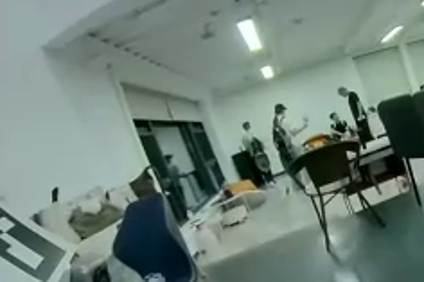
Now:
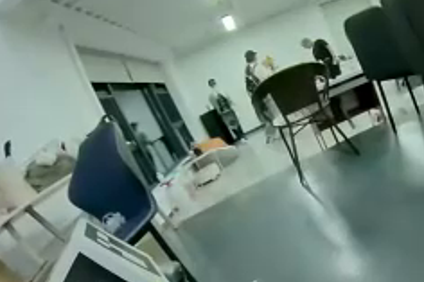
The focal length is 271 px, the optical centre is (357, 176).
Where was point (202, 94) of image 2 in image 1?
[236, 135]
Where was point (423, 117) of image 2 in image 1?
out of view
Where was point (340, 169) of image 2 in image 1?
[364, 236]
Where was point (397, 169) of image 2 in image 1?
[420, 248]
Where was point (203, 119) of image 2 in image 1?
[235, 159]
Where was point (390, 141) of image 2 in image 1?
[414, 214]
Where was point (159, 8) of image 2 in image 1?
[202, 53]
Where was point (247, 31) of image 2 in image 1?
[283, 79]
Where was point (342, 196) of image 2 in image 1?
[365, 270]
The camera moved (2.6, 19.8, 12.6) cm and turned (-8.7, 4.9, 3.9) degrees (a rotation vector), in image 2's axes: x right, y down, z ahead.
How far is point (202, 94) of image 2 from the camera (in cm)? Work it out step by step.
Match in image 1: (236, 135)
Lens distortion: too large to triangulate
Depth ≈ 491.3 cm
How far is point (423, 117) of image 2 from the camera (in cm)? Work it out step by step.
Match in image 1: out of view, so can't triangulate
Depth ≈ 212.7 cm
